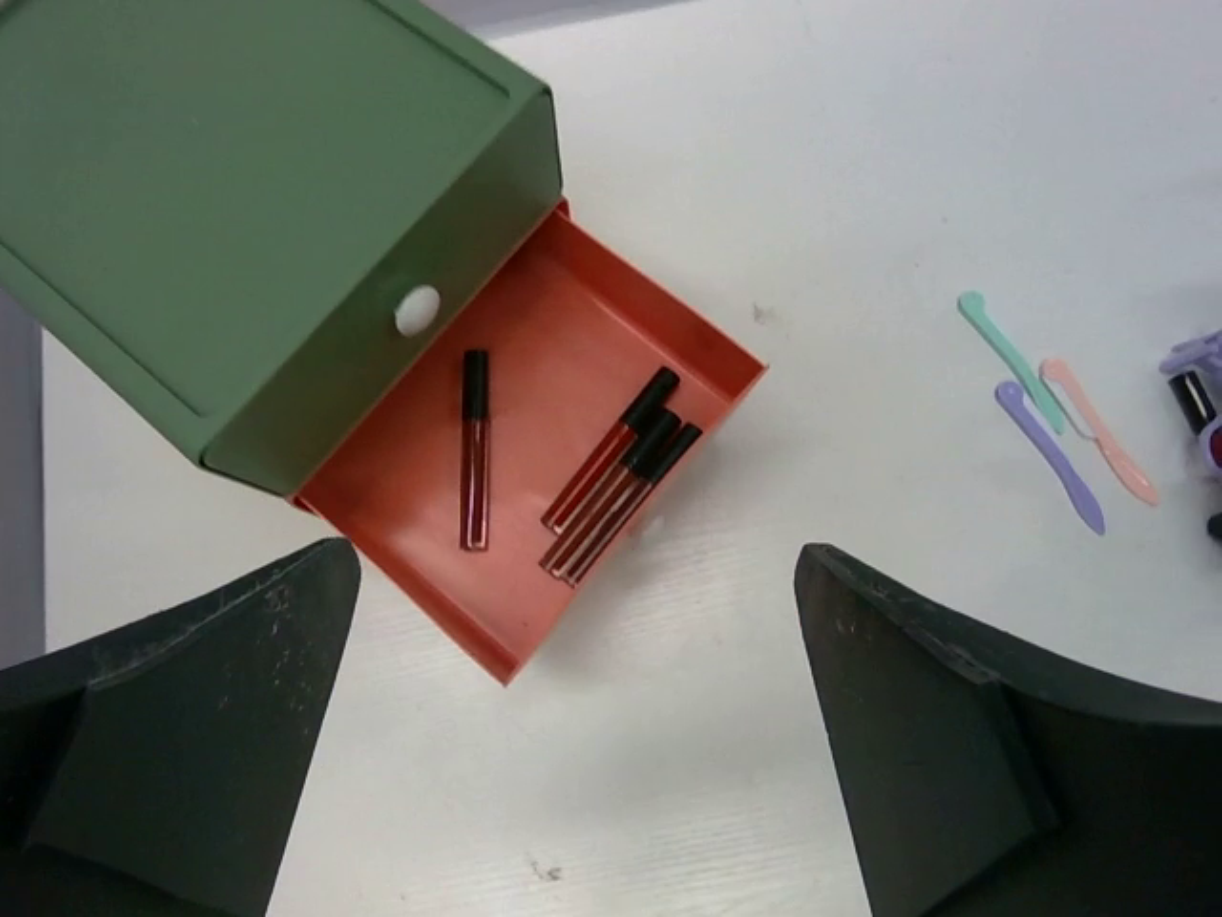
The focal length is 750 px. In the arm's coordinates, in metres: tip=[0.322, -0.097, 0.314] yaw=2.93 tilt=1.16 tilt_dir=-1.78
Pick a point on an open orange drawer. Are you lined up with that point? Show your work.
Open orange drawer: at (422, 554)
Where the gripper would land, going straight down: (607, 641)
Offset right in the picture ≈ -0.091 m
Offset up in the picture ≈ 0.039 m
Picture right, in the arm's axes = (cos(yaw), sin(yaw)) = (cos(2.93), sin(2.93)) = (-0.978, 0.210)
Picture up, in the arm's axes = (-sin(yaw), cos(yaw)) = (-0.210, -0.978)
Move = offset right × picture right + offset up × picture up = -0.091 × (-0.978, 0.210) + 0.039 × (-0.210, -0.978) = (0.081, -0.057) m
Target = tip + move = (0.322, -0.097) + (0.081, -0.057) = (0.403, -0.154) m
Distance to move = √(0.081² + (-0.057)²) = 0.099 m
Lined up (within 0.02 m)? 0.099 ≥ 0.02, so no
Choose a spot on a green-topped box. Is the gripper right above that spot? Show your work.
Green-topped box: at (251, 213)
Where the gripper would land, going straight down: (607, 641)
Offset right in the picture ≈ -0.124 m
Offset up in the picture ≈ 0.139 m
Picture right, in the arm's axes = (cos(yaw), sin(yaw)) = (cos(2.93), sin(2.93)) = (-0.978, 0.210)
Picture up, in the arm's axes = (-sin(yaw), cos(yaw)) = (-0.210, -0.978)
Move = offset right × picture right + offset up × picture up = -0.124 × (-0.978, 0.210) + 0.139 × (-0.210, -0.978) = (0.092, -0.162) m
Target = tip + move = (0.322, -0.097) + (0.092, -0.162) = (0.414, -0.259) m
Distance to move = √(0.092² + (-0.162)²) = 0.186 m
Lined up (within 0.02 m)? 0.186 ≥ 0.02, so no
